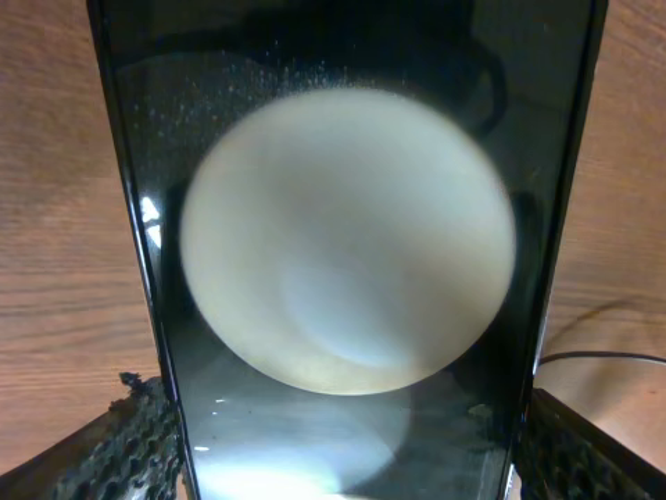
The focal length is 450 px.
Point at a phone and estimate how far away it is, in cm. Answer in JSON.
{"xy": [203, 57], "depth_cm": 6.7}
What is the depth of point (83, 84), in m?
0.142
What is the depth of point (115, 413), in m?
0.074
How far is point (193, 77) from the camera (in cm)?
6.7
